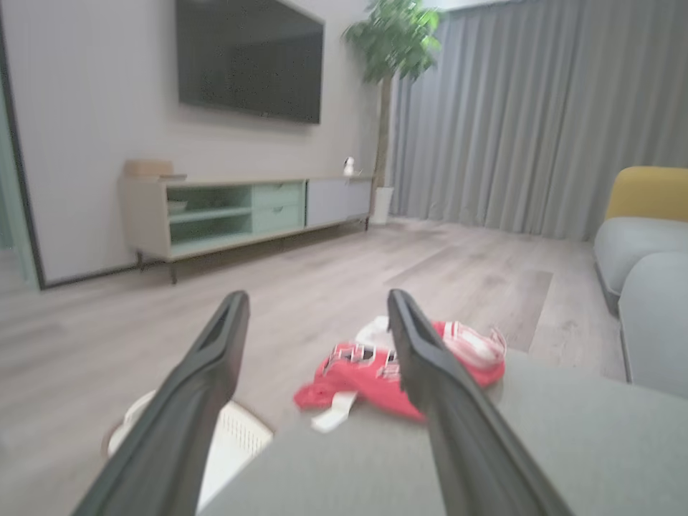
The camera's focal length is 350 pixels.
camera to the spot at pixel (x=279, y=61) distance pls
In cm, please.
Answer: 232.8
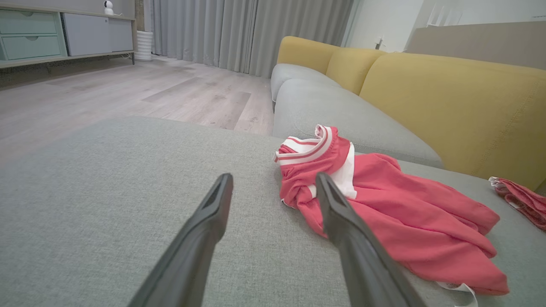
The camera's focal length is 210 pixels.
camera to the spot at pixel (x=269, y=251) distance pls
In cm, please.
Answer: 20.5
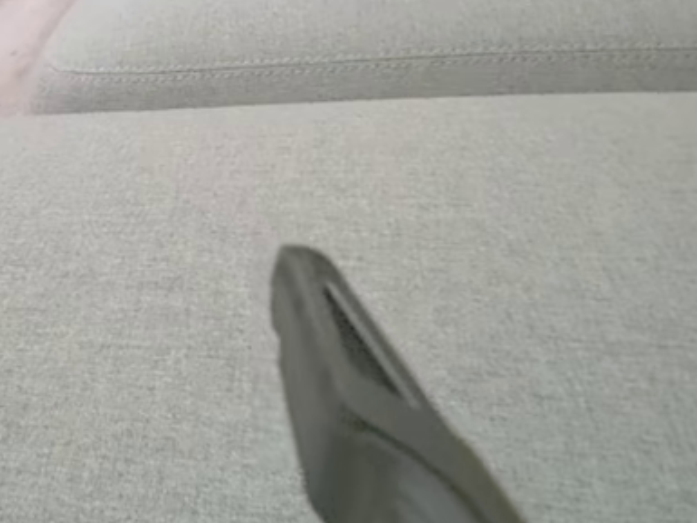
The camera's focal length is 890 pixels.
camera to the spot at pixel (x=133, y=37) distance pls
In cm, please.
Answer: 61.8
